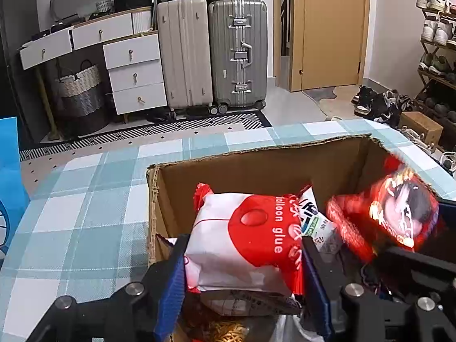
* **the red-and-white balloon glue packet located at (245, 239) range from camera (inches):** 4.1
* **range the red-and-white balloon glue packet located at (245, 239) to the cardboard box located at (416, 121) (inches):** 78.0
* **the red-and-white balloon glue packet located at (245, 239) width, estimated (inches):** 1.9
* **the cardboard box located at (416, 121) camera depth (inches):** 61.1
